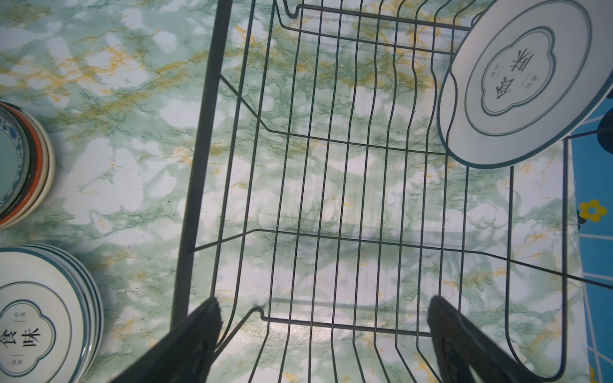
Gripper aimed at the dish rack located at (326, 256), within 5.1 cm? Nope
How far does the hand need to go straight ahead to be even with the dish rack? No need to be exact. Around 15 cm to go.
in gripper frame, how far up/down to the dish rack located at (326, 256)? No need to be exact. Go 11 cm down.
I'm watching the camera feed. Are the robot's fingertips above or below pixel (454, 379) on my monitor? The robot's fingertips appear above pixel (454, 379) in the frame.
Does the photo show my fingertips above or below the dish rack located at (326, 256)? The fingertips appear below the dish rack located at (326, 256) in the photo.
